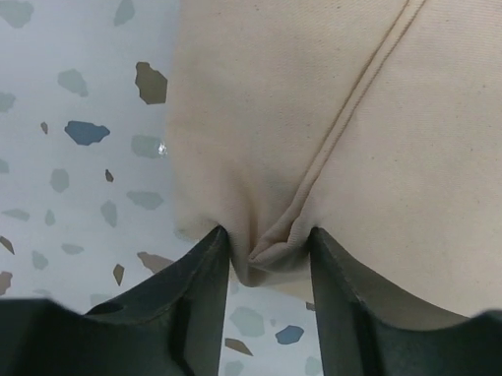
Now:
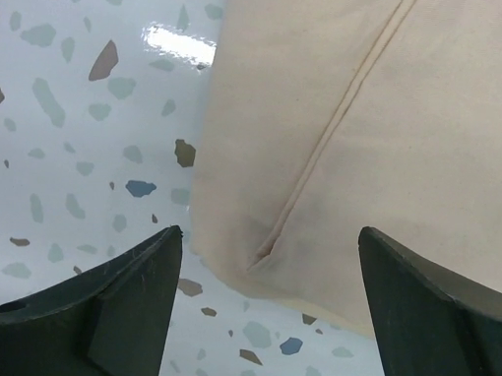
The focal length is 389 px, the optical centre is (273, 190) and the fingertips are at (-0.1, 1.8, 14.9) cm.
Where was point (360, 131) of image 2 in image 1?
[423, 58]
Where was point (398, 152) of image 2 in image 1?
[466, 92]
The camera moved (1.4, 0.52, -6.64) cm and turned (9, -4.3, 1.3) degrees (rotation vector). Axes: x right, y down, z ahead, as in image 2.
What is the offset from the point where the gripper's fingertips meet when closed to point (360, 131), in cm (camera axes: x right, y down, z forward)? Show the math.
Same point in image 1: (423, 58)
Lens distortion: small
Corrected for the turn = (423, 58) rotated by (-9, 4.3, -1.3) degrees = (448, 117)
Parallax in x = 448 - 360 = 88 px
Pixels from centre = 448 - 273 = 175 px
Depth = (focal length × move right - pixels from centre × move ahead) / parallax = (389 × 1.4 - 175 × (-6.64)) / 88 = (544.6 - (-1162)) / 88 = 1706.6 / 88 = 19.4 cm
Right of the camera = (x - centre x) × depth / focal length = (360 - 273) × 19.4 / 389 = 4.3 cm
Down from the camera = (y - centre y) × depth / focal length = (131 - 190) × 19.4 / 389 = -2.9 cm
Offset = (right, down, depth) - fingertips = (4.3, -2.9, 19.4) - (-0.1, 1.8, 14.9) = (4.4, -4.7, 4.5) cm
Between the fingers? no
